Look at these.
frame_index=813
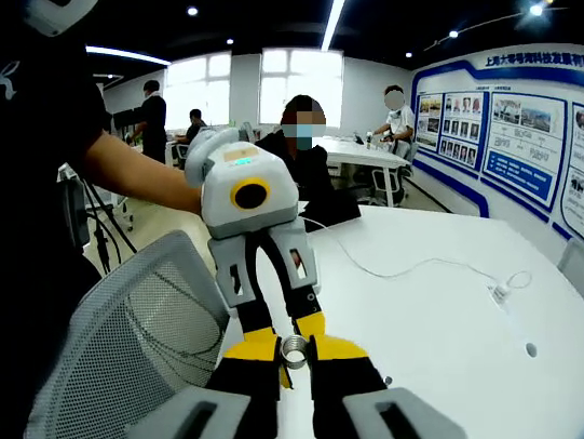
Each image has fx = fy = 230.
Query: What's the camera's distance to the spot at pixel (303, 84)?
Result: approximately 4.07 m
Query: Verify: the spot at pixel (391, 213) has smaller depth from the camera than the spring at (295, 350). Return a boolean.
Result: false
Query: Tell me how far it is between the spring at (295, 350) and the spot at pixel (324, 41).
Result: approximately 4.44 m
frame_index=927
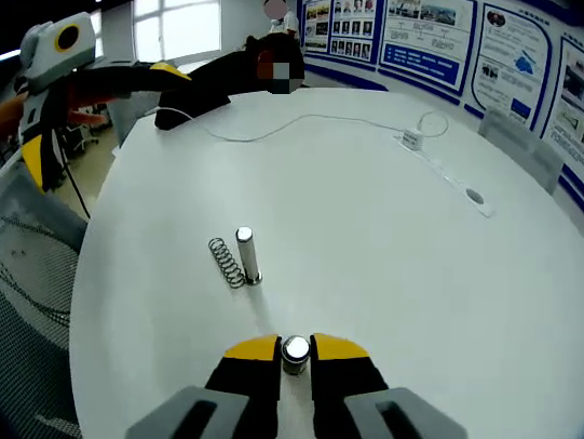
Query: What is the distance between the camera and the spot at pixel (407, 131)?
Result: approximately 0.39 m
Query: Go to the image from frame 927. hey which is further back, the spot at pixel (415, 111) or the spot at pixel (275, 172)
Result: the spot at pixel (415, 111)
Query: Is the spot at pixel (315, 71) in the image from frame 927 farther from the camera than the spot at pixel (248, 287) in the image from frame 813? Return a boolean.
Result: true
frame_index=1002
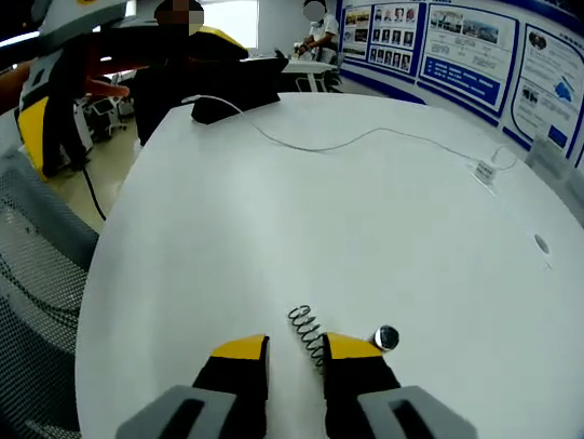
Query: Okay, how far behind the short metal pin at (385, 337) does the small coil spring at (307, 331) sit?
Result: approximately 0.05 m
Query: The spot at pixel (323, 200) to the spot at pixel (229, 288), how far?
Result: approximately 0.13 m
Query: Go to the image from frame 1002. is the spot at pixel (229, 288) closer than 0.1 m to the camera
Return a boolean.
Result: false
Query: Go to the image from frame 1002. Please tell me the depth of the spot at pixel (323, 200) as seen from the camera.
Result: approximately 0.24 m
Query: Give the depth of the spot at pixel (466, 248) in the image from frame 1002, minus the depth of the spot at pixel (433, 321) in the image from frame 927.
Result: 0.03 m
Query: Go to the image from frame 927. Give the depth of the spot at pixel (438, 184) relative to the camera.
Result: approximately 0.32 m
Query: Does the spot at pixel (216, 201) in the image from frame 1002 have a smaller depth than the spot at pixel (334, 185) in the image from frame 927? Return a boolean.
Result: true
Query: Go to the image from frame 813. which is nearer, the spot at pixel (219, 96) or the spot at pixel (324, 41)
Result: the spot at pixel (324, 41)
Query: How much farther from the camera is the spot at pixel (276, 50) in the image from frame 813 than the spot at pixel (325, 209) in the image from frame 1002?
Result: 3.57 m
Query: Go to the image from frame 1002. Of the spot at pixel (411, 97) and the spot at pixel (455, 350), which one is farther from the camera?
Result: the spot at pixel (411, 97)
